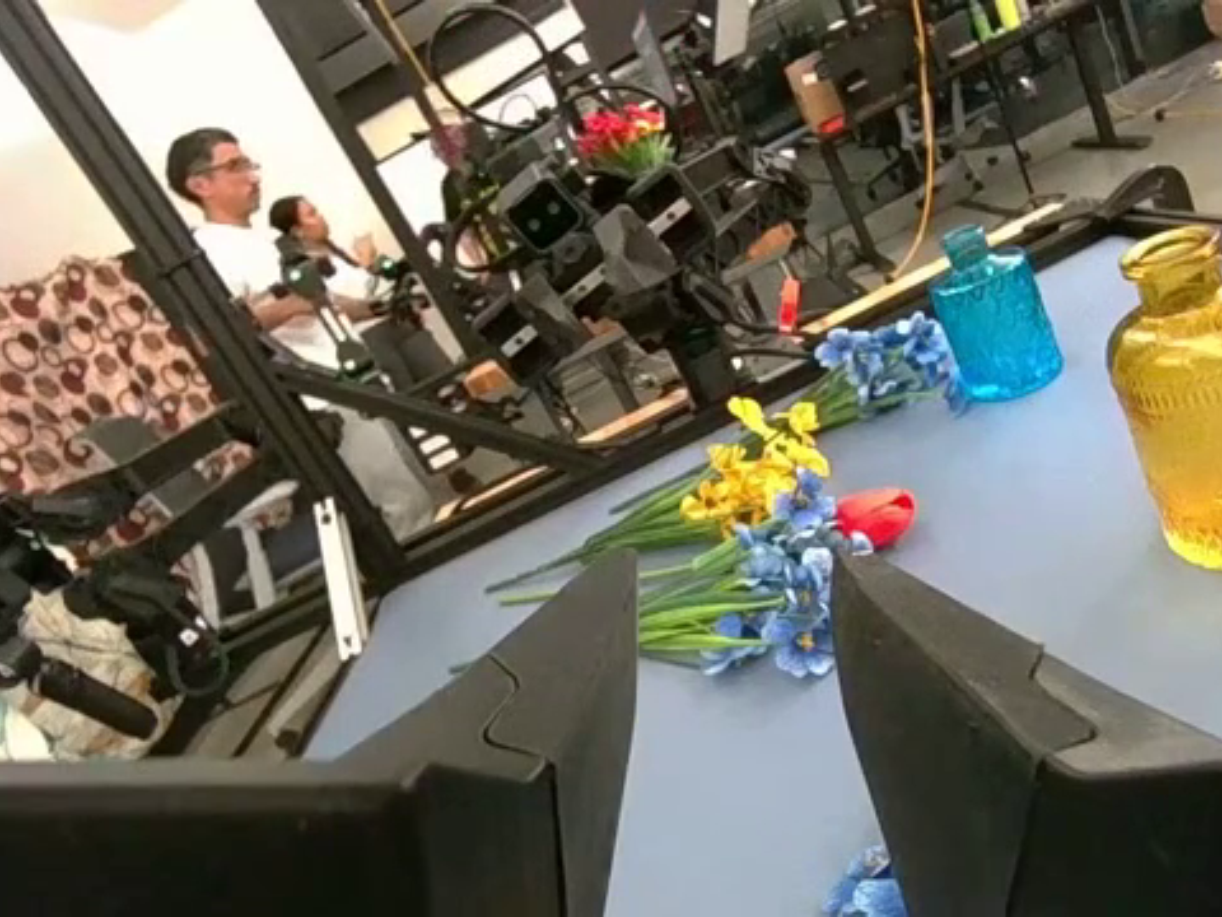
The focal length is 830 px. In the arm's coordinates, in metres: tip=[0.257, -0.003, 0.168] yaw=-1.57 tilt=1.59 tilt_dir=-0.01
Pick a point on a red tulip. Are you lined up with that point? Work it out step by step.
Red tulip: pixel (879, 510)
Spot straight below the gripper: below the image
Offset right in the image ≈ 0.033 m
Offset up in the image ≈ 0.309 m
Image right, in the arm's axes = (cos(yaw), sin(yaw)) = (cos(-1.57), sin(-1.57)) = (0.001, -1.000)
Image up, in the arm's axes = (-sin(yaw), cos(yaw)) = (1.000, 0.001)
Move = offset right × image right + offset up × image up = 0.033 × (0.001, -1.000) + 0.309 × (1.000, 0.001) = (0.309, -0.033) m
Target = tip + move = (0.257, -0.003) + (0.309, -0.033) = (0.566, -0.036) m
Distance to move = √(0.309² + (-0.033)²) = 0.311 m
Lined up (within 0.02 m)? 0.311 ≥ 0.02, so no
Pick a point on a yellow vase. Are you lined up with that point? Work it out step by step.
Yellow vase: pixel (1207, 345)
Spot straight below the gripper: below the image
Offset right in the image ≈ 0.155 m
Offset up in the image ≈ 0.189 m
Image right, in the arm's axes = (cos(yaw), sin(yaw)) = (cos(-1.57), sin(-1.57)) = (0.001, -1.000)
Image up, in the arm's axes = (-sin(yaw), cos(yaw)) = (1.000, 0.001)
Move = offset right × image right + offset up × image up = 0.155 × (0.001, -1.000) + 0.189 × (1.000, 0.001) = (0.189, -0.155) m
Target = tip + move = (0.257, -0.003) + (0.189, -0.155) = (0.446, -0.158) m
Distance to move = √(0.189² + (-0.155)²) = 0.244 m
Lined up (within 0.02 m)? 0.244 ≥ 0.02, so no
